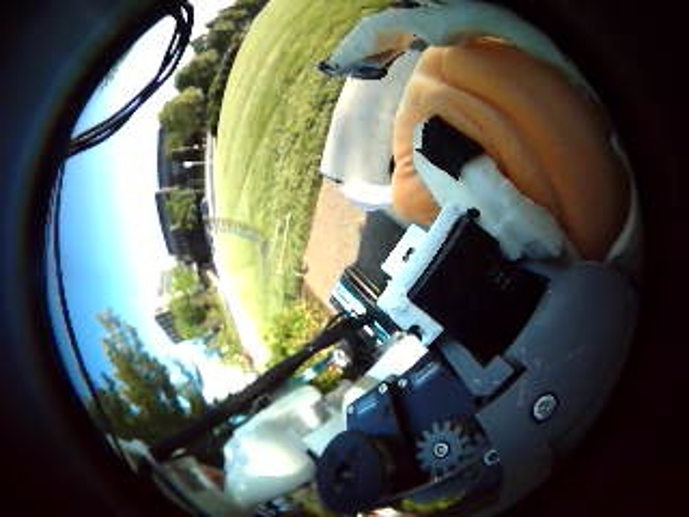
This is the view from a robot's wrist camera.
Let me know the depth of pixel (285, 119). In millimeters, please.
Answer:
1694 millimeters
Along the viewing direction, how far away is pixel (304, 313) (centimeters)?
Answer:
213.5 centimeters
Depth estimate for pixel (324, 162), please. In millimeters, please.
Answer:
676 millimeters
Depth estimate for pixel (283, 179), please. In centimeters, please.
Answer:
201.8 centimeters
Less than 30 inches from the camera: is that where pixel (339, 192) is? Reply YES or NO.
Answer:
NO
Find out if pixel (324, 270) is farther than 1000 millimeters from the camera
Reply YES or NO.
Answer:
YES
